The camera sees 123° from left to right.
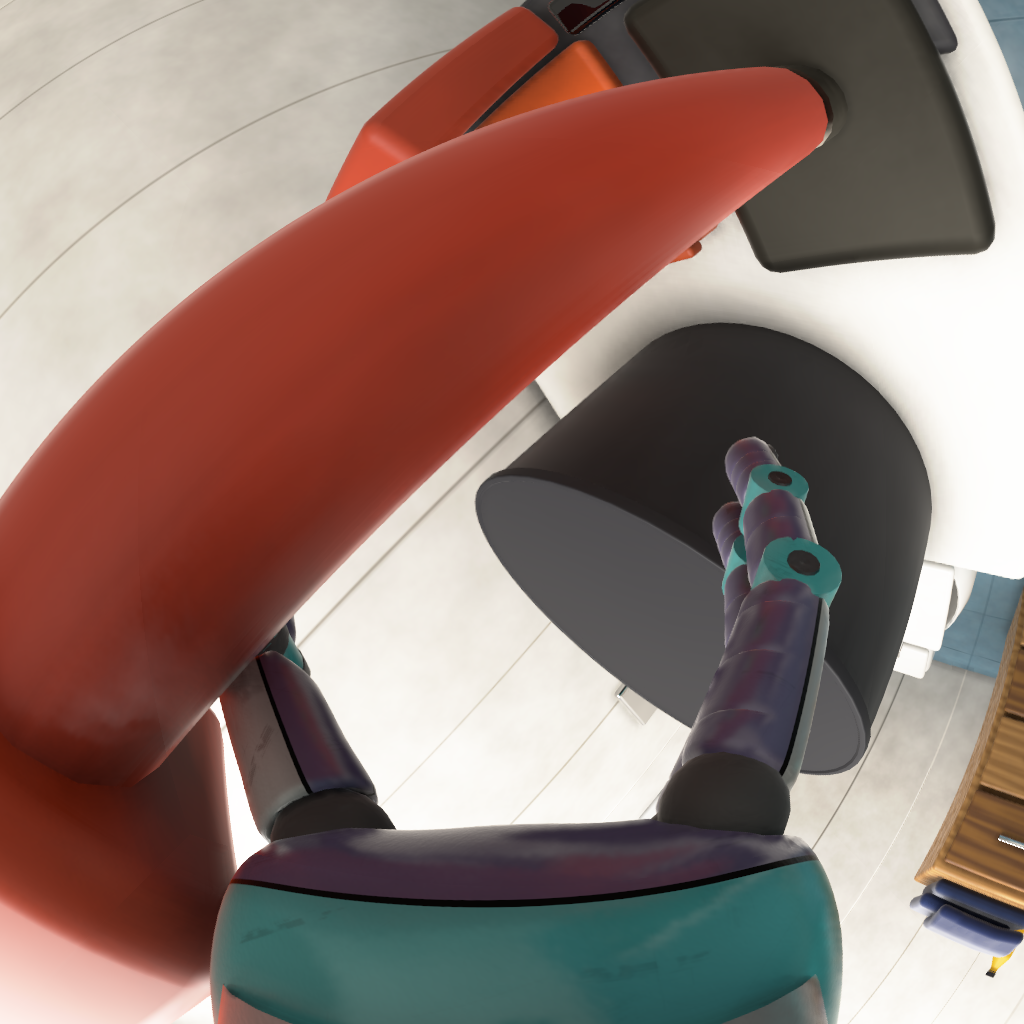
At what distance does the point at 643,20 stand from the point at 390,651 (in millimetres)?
741

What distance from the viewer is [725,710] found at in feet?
0.17

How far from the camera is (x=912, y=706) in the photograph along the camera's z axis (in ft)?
4.61

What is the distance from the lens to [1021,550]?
0.843 feet

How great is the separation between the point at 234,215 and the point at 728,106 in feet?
1.97

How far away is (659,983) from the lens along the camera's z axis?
0.071 ft

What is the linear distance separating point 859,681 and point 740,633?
261 millimetres

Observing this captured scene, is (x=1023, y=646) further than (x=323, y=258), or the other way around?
(x=1023, y=646)

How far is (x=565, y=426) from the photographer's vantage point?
1.237 feet

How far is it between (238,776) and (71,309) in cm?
66.4

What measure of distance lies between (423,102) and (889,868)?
226.2cm

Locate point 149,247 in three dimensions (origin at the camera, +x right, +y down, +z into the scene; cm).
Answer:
(-43.7, -31.9, 39.4)

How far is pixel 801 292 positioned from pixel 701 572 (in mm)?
245

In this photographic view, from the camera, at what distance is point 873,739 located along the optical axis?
143.4cm

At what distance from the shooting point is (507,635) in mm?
758

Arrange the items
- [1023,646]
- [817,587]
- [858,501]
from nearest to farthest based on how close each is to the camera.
[817,587]
[858,501]
[1023,646]

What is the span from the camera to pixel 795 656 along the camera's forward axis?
54mm

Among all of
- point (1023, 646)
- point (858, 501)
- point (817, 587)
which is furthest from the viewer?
point (1023, 646)

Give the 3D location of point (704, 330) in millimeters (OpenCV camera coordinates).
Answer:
(173, -163, 384)

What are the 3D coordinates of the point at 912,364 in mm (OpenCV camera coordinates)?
(309, -114, 264)

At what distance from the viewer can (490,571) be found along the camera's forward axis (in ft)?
2.37

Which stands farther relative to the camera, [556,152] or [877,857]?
[877,857]

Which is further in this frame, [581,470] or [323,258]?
[581,470]
